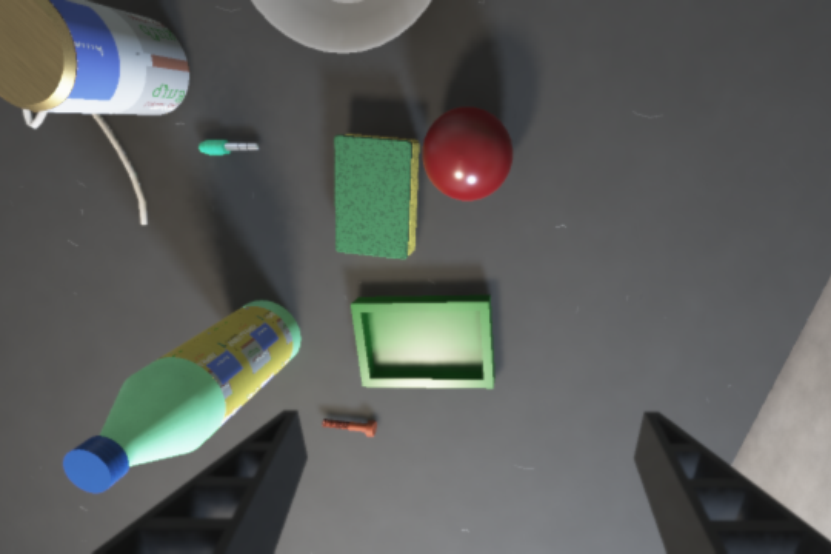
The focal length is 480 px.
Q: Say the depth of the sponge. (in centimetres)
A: 37.3 cm
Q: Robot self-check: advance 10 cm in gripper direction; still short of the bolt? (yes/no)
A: Yes
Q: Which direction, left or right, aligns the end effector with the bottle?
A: Left
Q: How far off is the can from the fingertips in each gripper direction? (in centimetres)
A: Left: 24.3 cm, up: 8.6 cm and forward: 22.6 cm
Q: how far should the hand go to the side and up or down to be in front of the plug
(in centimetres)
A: Left: 20.4 cm and up: 1.4 cm
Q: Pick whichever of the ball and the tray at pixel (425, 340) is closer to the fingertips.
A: The ball
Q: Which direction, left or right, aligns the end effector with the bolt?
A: Left
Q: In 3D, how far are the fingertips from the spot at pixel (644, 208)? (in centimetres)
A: 29.7 cm
